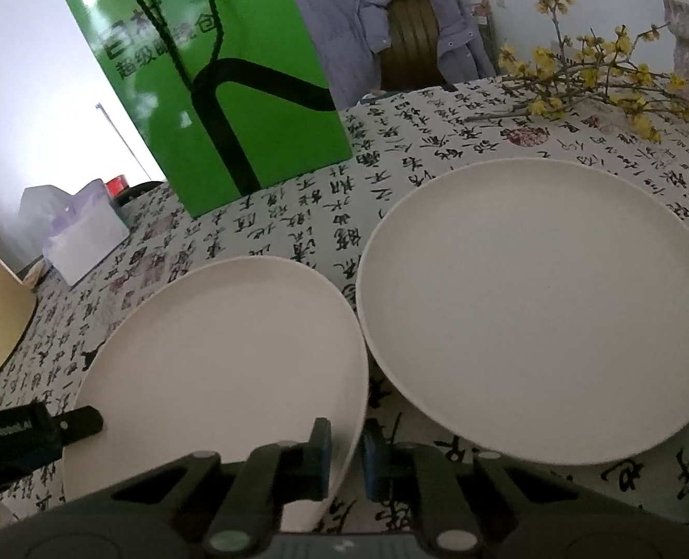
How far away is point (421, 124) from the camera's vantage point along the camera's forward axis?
37.6cm

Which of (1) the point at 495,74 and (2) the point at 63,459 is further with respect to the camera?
(1) the point at 495,74

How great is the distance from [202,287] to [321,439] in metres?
0.157

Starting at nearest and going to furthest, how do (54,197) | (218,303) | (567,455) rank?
1. (567,455)
2. (218,303)
3. (54,197)

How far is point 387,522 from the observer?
0.449 ft

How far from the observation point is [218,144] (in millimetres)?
332

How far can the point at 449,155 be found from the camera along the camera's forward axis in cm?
31.6

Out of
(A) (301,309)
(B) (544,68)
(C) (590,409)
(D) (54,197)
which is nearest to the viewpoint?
(C) (590,409)

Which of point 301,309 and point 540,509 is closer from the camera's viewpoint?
point 540,509

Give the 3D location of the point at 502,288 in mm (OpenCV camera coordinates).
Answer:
(89, 3, 204)

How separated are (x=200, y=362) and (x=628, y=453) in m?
0.218

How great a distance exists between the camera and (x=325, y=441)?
10.4 centimetres

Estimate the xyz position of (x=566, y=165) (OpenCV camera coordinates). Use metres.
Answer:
(0.147, -0.082, 0.222)

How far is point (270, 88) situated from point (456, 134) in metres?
0.175

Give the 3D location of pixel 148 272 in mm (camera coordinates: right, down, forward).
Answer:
(-186, -12, 335)

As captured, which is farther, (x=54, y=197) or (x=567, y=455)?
(x=54, y=197)

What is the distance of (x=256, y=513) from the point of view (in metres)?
0.058

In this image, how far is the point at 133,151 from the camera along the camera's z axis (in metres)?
2.367

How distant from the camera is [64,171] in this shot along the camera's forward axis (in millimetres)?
2286

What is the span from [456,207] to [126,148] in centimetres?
280.6

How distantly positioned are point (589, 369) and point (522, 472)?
0.115 metres

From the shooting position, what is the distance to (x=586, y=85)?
12.40 inches

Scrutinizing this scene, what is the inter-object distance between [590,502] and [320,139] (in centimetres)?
34.2
